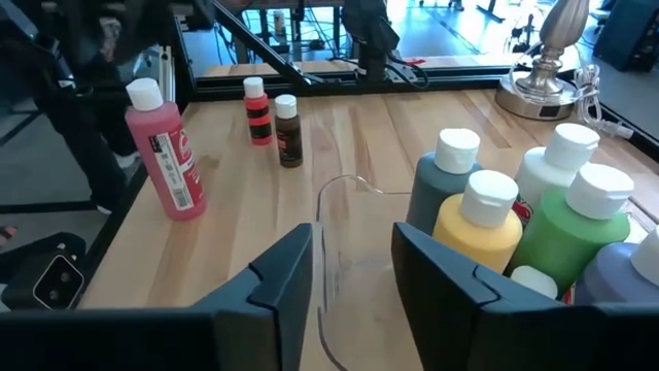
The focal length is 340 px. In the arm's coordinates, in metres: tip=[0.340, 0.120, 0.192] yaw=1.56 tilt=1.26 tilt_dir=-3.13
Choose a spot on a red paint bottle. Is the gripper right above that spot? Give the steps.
Red paint bottle: at (257, 107)
Going straight down, the gripper lands: below the picture
Gap right in the picture ≈ -0.123 m
Gap up in the picture ≈ 0.371 m
Picture right, in the arm's axes = (cos(yaw), sin(yaw)) = (cos(1.56), sin(1.56)) = (0.011, 1.000)
Picture up, in the arm's axes = (-sin(yaw), cos(yaw)) = (-1.000, 0.011)
Move = gap right * picture right + gap up * picture up = -0.123 * (0.011, 1.000) + 0.371 * (-1.000, 0.011) = (-0.372, -0.119) m
Target = tip + move = (0.340, 0.120) + (-0.372, -0.119) = (-0.032, 0.001) m
Distance to move = sqrt((-0.372)^2 + (-0.119)^2) = 0.391 m
Lined up (within 0.02 m)? 0.391 >= 0.02, so no
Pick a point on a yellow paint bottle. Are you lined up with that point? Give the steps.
Yellow paint bottle: at (479, 225)
Going straight down, the gripper lands: below the picture
Gap right in the picture ≈ 0.072 m
Gap up in the picture ≈ 0.064 m
Picture right, in the arm's axes = (cos(yaw), sin(yaw)) = (cos(1.56), sin(1.56)) = (0.011, 1.000)
Picture up, in the arm's axes = (-sin(yaw), cos(yaw)) = (-1.000, 0.011)
Move = gap right * picture right + gap up * picture up = 0.072 * (0.011, 1.000) + 0.064 * (-1.000, 0.011) = (-0.063, 0.073) m
Target = tip + move = (0.340, 0.120) + (-0.063, 0.073) = (0.277, 0.193) m
Distance to move = sqrt((-0.063)^2 + 0.073^2) = 0.096 m
Lined up (within 0.02 m)? 0.096 >= 0.02, so no
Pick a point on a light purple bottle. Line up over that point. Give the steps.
Light purple bottle: at (619, 279)
Going straight down, the gripper lands: below the picture
Gap right in the picture ≈ 0.134 m
Gap up in the picture ≈ 0.028 m
Picture right, in the arm's axes = (cos(yaw), sin(yaw)) = (cos(1.56), sin(1.56)) = (0.011, 1.000)
Picture up, in the arm's axes = (-sin(yaw), cos(yaw)) = (-1.000, 0.011)
Move = gap right * picture right + gap up * picture up = 0.134 * (0.011, 1.000) + 0.028 * (-1.000, 0.011) = (-0.027, 0.134) m
Target = tip + move = (0.340, 0.120) + (-0.027, 0.134) = (0.313, 0.254) m
Distance to move = sqrt((-0.027)^2 + 0.134^2) = 0.137 m
Lined up already (within 0.02 m)? 0.137 >= 0.02, so no
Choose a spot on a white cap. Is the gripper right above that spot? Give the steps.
White cap: at (600, 190)
Going straight down, the gripper lands: below the picture
Gap right in the picture ≈ 0.140 m
Gap up in the picture ≈ 0.071 m
Picture right, in the arm's axes = (cos(yaw), sin(yaw)) = (cos(1.56), sin(1.56)) = (0.011, 1.000)
Picture up, in the arm's axes = (-sin(yaw), cos(yaw)) = (-1.000, 0.011)
Move = gap right * picture right + gap up * picture up = 0.140 * (0.011, 1.000) + 0.071 * (-1.000, 0.011) = (-0.069, 0.141) m
Target = tip + move = (0.340, 0.120) + (-0.069, 0.141) = (0.271, 0.261) m
Distance to move = sqrt((-0.069)^2 + 0.141^2) = 0.157 m
Lined up (within 0.02 m)? 0.157 >= 0.02, so no
